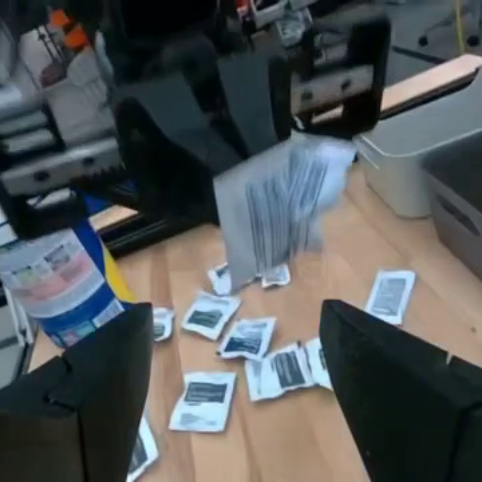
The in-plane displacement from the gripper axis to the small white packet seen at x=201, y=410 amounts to 3 mm to the left and 200 mm down.
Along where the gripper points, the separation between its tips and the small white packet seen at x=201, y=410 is 193 mm.
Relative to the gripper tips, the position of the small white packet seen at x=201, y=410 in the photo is lower.
